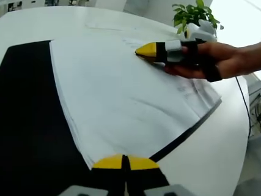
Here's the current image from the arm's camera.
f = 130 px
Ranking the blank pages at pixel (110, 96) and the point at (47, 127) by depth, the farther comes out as the blank pages at pixel (110, 96).
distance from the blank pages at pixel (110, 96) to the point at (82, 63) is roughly 8.9 cm
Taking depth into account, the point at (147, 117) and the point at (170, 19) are 289.8 cm apart.
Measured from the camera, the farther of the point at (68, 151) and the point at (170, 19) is the point at (170, 19).
